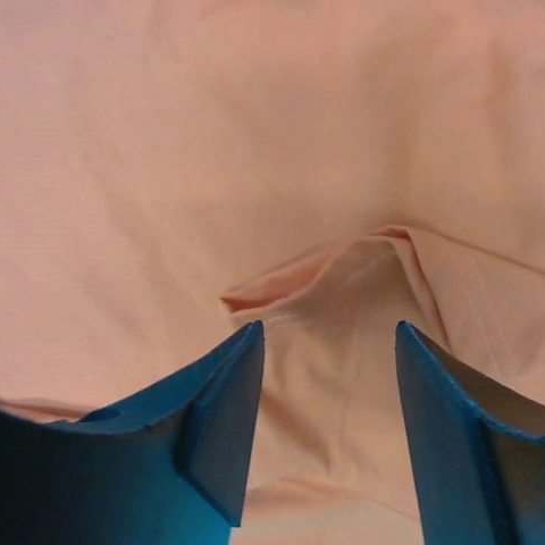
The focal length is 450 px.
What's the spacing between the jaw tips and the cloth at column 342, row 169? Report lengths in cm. About 6.0 centimetres straight-line.
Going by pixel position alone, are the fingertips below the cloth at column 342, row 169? Yes.
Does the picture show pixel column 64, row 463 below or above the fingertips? Pixel column 64, row 463 appears below the fingertips in the picture.
